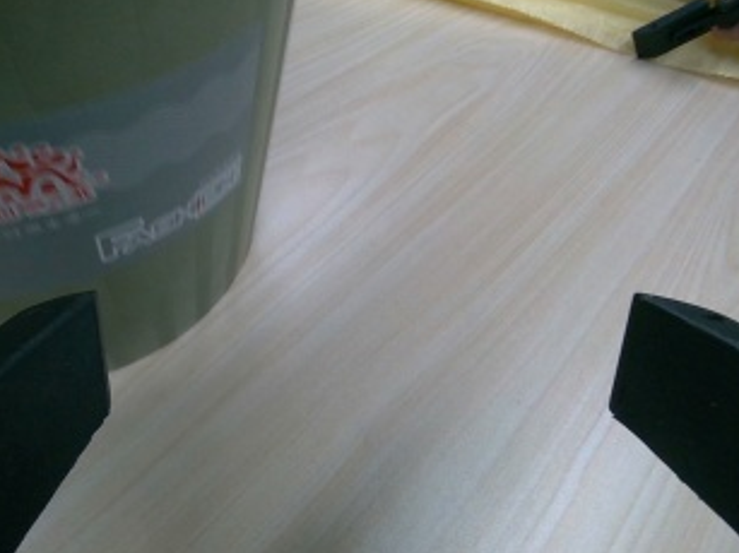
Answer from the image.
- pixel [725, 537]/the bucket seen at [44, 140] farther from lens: pixel [725, 537]
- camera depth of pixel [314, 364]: 203 mm
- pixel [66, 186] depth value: 104 mm
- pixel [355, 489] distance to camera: 182 mm
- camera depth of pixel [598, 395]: 221 mm
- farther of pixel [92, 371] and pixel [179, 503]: pixel [179, 503]
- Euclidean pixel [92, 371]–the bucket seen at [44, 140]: 48 mm
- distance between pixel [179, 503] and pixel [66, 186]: 114 mm
